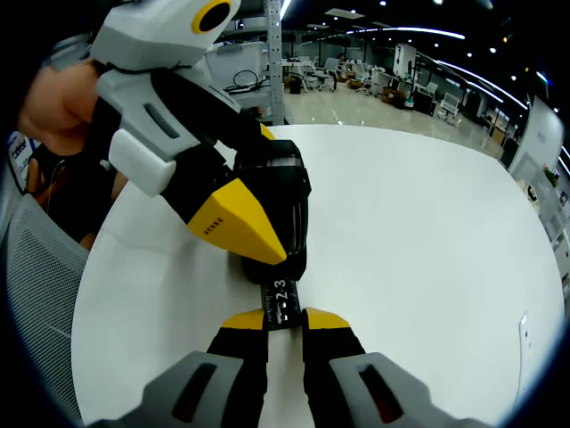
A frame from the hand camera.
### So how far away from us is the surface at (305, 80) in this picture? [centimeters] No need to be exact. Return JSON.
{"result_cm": 327}

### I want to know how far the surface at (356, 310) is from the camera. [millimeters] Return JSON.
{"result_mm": 123}

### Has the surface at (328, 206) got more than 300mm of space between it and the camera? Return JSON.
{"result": false}

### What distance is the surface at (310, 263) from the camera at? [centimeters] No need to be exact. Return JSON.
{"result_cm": 15}

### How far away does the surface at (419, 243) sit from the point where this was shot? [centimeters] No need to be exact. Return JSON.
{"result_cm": 16}

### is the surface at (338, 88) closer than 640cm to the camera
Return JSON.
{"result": true}

